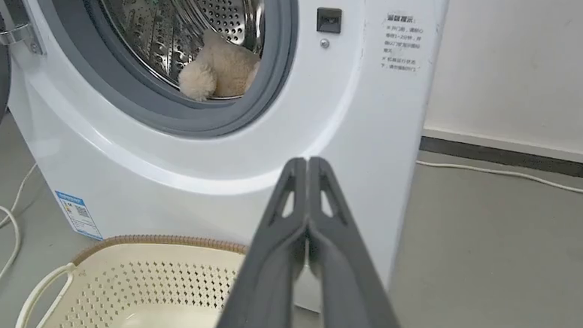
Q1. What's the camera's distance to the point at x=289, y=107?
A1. approximately 40.7 cm

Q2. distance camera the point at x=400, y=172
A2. approximately 37.9 cm

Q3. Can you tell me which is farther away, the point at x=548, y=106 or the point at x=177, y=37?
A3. the point at x=548, y=106

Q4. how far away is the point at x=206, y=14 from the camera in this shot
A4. approximately 75.0 cm

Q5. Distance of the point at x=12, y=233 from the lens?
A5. approximately 80.3 cm

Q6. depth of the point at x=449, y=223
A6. approximately 78.1 cm

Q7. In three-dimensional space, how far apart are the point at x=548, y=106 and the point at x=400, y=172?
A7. approximately 63.5 cm

